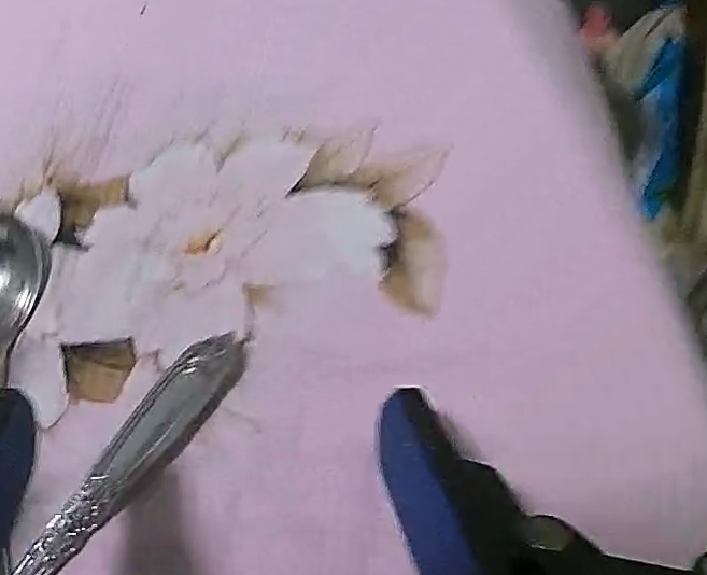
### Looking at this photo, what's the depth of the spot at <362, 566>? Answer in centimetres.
About 12.0 centimetres.

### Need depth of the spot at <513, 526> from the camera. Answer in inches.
About 3.4 inches.

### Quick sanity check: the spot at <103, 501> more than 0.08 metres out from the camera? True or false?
True.

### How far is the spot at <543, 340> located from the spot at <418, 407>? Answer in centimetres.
About 4.2 centimetres.

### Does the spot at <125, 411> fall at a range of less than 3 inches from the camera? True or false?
False.

